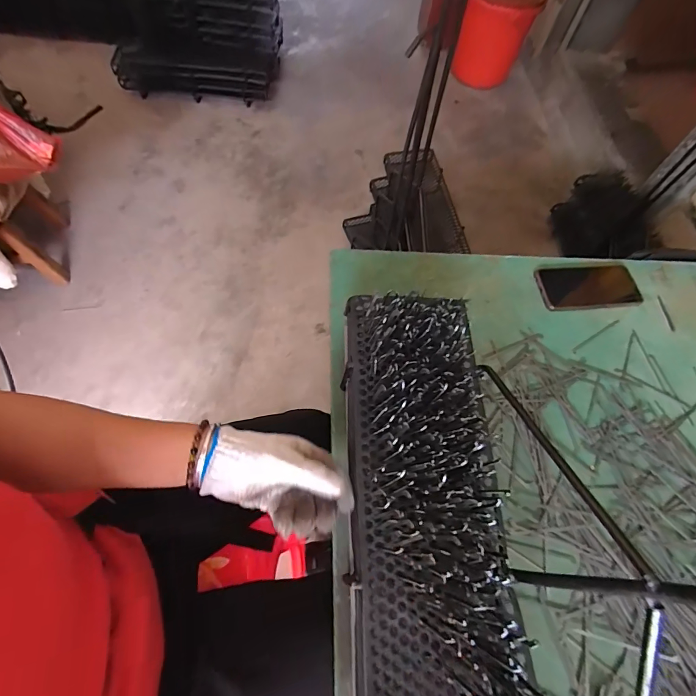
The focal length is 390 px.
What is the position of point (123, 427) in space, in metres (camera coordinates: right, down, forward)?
(-0.200, 0.070, 0.342)

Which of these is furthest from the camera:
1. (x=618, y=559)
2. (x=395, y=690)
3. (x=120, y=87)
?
(x=120, y=87)

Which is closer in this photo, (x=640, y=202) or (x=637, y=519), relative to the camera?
(x=637, y=519)

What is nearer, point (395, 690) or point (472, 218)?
point (395, 690)

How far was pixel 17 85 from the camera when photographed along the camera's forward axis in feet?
5.16

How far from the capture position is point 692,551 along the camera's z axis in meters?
0.46

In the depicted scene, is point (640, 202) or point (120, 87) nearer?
point (640, 202)

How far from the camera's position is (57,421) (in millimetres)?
325

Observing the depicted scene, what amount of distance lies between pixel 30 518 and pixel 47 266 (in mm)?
1230

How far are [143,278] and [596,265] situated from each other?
128.6cm

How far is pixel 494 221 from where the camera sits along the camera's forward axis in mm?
1433

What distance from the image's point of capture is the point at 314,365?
1220 mm

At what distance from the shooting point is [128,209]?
145.0 centimetres

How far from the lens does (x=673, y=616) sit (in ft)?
1.41

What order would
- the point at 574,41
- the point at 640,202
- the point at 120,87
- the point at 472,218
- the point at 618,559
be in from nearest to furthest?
the point at 618,559
the point at 640,202
the point at 472,218
the point at 120,87
the point at 574,41

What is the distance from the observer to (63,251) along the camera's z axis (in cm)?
135.3

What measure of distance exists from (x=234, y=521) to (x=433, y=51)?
81.4cm

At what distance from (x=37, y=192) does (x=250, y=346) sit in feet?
3.02

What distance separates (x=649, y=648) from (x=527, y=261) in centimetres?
52.7

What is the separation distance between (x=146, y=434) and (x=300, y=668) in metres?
0.33

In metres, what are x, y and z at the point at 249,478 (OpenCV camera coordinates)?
(-0.085, 0.113, 0.334)

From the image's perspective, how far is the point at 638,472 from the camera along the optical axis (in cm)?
49.7

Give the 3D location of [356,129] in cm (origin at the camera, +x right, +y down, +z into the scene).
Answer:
(3.5, -93.4, 164.3)
